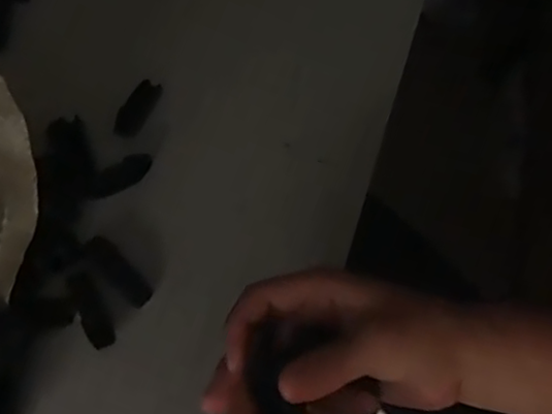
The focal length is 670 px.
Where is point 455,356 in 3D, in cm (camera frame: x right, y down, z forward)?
(8.5, 7.1, 34.1)

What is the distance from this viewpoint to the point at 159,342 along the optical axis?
0.404 metres

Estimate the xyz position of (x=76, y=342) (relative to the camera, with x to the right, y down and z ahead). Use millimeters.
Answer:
(-118, 79, 394)

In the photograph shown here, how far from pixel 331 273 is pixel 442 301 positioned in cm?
5.7

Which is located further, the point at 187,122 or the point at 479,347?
the point at 187,122

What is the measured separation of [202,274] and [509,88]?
816mm

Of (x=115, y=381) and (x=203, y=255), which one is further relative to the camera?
(x=203, y=255)

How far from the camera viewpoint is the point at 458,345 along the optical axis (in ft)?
1.120

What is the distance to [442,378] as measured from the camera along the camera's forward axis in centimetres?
34.3

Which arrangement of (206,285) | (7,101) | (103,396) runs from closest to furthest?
(7,101), (103,396), (206,285)

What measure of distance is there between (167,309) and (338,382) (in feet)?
0.444

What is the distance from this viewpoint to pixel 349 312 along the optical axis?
34.4 centimetres

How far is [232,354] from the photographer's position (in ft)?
1.085

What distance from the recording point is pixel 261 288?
0.347 metres

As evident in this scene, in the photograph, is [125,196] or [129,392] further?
[125,196]

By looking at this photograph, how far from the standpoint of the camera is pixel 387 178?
44.70 inches

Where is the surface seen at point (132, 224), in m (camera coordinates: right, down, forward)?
(-0.096, 0.011, 0.440)

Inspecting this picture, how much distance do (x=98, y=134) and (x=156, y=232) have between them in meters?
0.086

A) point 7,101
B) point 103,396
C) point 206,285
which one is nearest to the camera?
point 7,101

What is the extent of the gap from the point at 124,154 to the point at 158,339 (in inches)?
5.14

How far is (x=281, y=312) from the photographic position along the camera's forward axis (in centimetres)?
34.4

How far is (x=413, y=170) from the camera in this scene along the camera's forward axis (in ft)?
3.715

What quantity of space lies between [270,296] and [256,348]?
1.08 inches
